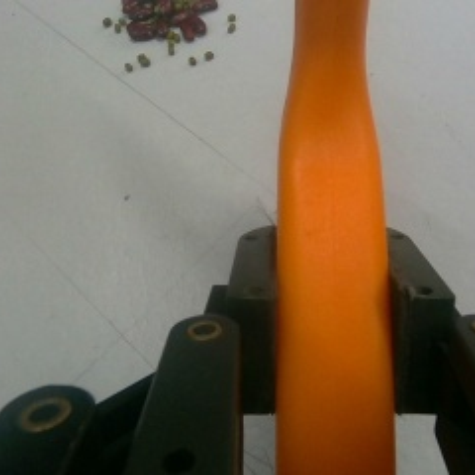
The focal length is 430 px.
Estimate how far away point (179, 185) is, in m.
0.211
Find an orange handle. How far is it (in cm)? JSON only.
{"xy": [333, 327], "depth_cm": 8.0}
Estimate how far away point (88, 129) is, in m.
0.227
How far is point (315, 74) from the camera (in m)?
0.094
